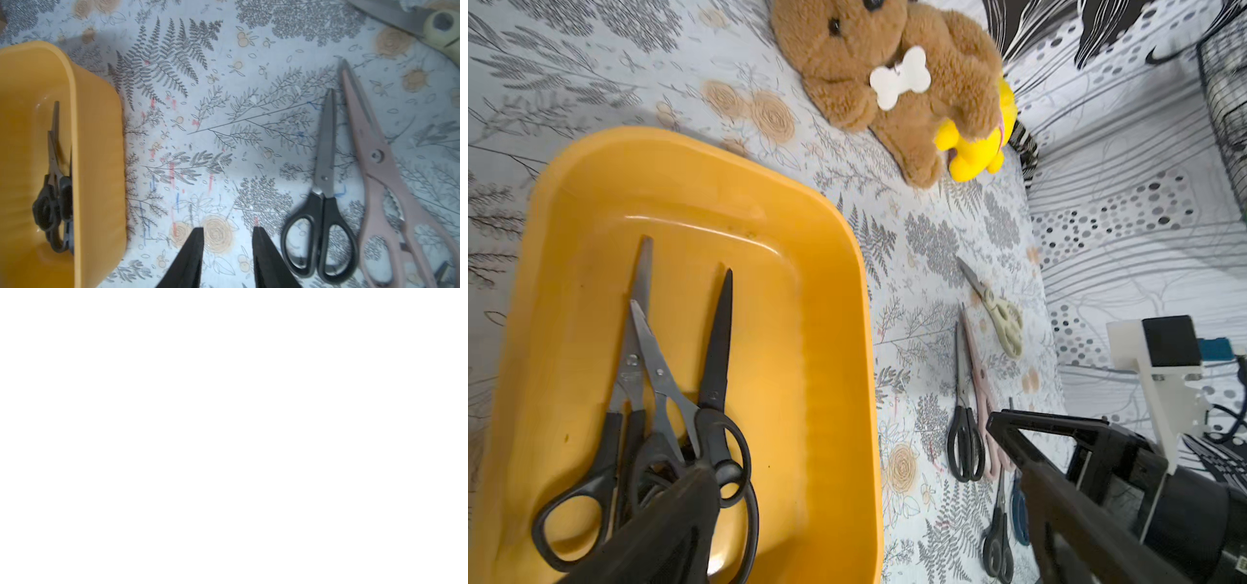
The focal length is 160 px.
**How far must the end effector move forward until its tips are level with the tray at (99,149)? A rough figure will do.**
~8 centimeters.

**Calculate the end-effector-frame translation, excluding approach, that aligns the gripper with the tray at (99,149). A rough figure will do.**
13 centimeters left, 1 centimeter up.

